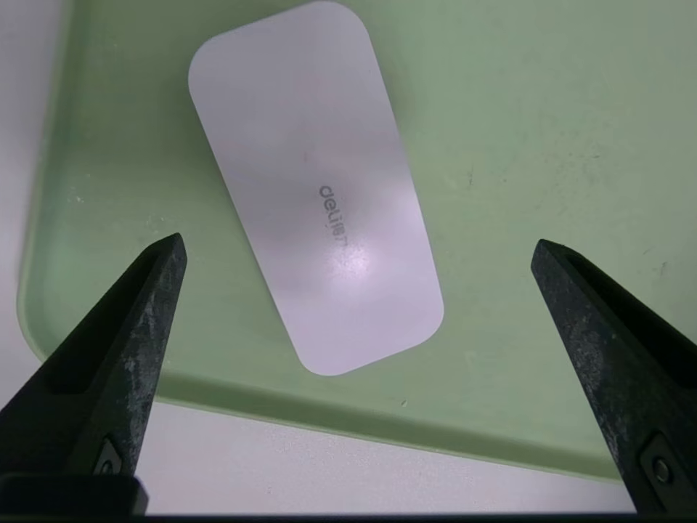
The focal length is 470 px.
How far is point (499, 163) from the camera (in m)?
0.198
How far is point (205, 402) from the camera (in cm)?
20.3
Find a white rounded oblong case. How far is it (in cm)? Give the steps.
Pixel: (315, 189)
Endpoints: (240, 219), (406, 157)
Apparent size = √((406 − 240)² + (219 − 157)²) = 177 px
Physical size ≈ 6.1 cm
Depth = focal length × physical size ÷ apparent size = 470 × 6.1 ÷ 177 = 16.2 cm
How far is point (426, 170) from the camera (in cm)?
19.4
